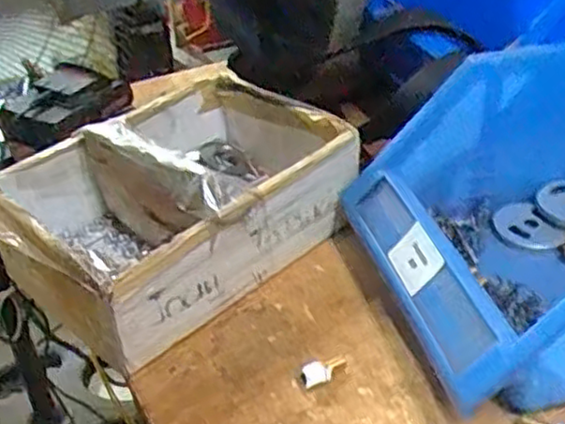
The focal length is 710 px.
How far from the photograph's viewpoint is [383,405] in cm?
39.8

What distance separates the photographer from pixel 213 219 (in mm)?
401

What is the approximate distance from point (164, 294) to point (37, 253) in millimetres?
76

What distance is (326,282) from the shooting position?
47.8 centimetres

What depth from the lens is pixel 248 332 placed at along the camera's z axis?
17.41 inches

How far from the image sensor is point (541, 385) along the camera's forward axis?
1.194 feet

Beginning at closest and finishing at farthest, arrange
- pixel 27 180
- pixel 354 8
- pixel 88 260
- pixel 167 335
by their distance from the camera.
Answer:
pixel 88 260 < pixel 167 335 < pixel 27 180 < pixel 354 8

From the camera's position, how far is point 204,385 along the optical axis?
0.409 meters

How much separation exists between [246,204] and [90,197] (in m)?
0.145

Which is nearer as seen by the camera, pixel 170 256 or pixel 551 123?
pixel 170 256

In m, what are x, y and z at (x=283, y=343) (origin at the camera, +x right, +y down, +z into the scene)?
(0.001, 0.080, 0.432)

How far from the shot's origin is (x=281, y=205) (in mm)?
448

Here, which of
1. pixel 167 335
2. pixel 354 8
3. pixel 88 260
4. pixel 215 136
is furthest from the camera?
pixel 354 8

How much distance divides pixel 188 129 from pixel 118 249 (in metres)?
0.113

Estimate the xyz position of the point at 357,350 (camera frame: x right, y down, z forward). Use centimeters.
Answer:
(4.5, 8.4, 42.9)

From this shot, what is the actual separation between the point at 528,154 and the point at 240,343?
24.1cm

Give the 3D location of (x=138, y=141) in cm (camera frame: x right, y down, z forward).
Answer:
(-9.1, -4.5, 44.6)

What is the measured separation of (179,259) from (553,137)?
10.94 inches

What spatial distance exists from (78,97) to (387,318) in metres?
0.345

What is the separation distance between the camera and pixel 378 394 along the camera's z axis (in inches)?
15.89

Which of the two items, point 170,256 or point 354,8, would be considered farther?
point 354,8

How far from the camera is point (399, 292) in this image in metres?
0.414

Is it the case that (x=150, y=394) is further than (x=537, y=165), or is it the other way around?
(x=537, y=165)
